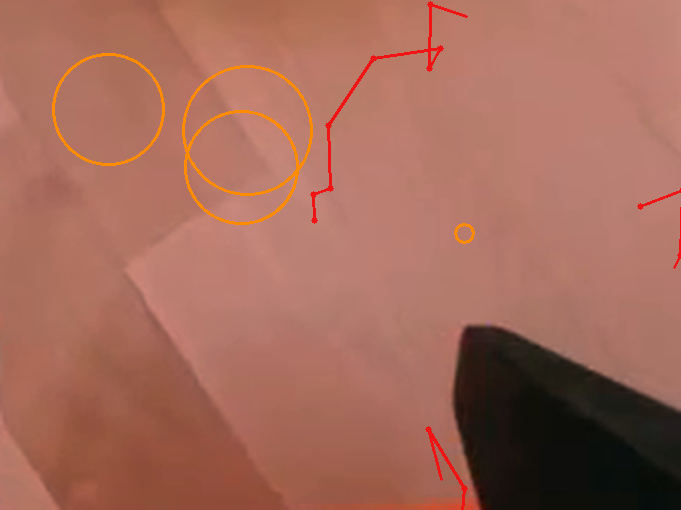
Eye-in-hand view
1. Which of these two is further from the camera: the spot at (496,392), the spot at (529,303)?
the spot at (529,303)
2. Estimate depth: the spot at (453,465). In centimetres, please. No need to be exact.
about 27cm
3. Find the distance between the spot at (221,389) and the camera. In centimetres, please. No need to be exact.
about 26cm
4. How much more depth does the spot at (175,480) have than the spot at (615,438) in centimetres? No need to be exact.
about 17cm
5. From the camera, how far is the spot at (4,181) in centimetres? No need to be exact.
about 25cm
